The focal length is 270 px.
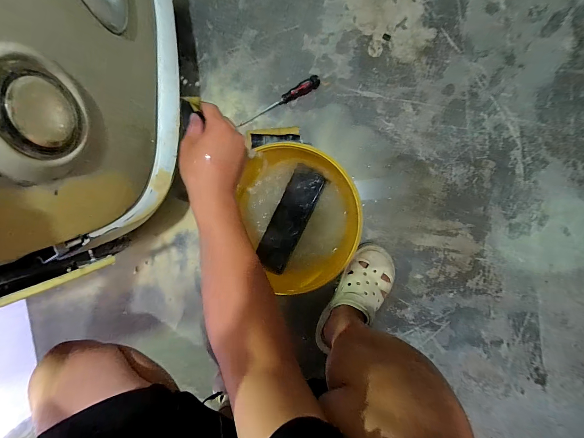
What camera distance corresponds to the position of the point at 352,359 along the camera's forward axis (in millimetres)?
371

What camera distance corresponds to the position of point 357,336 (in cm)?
44.7

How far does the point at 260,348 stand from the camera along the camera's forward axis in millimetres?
317

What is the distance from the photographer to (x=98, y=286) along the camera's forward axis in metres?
0.755

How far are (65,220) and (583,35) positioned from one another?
1.028m

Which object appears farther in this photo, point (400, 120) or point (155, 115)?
point (400, 120)

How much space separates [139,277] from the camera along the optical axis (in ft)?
2.438

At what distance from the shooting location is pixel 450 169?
65.4 centimetres

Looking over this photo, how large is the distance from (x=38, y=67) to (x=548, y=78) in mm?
910

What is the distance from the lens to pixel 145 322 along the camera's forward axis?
748 mm

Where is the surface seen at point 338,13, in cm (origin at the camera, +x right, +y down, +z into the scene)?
(11.3, -50.4, 66.0)

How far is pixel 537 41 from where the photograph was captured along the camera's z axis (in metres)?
0.611

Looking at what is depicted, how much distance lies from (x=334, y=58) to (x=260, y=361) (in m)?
0.682

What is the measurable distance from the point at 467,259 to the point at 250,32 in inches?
30.81

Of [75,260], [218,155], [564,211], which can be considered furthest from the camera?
[564,211]

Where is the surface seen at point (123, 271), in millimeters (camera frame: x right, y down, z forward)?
(-464, 146, 741)

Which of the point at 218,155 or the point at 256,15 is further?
the point at 256,15

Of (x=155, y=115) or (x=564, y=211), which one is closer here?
(x=155, y=115)

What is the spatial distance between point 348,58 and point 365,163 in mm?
258

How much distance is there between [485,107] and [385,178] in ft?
0.909

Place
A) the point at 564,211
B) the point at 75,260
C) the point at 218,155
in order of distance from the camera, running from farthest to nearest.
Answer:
the point at 564,211 → the point at 75,260 → the point at 218,155

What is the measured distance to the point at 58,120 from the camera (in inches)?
10.77

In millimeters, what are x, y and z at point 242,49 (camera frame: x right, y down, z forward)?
(-128, -436, 692)
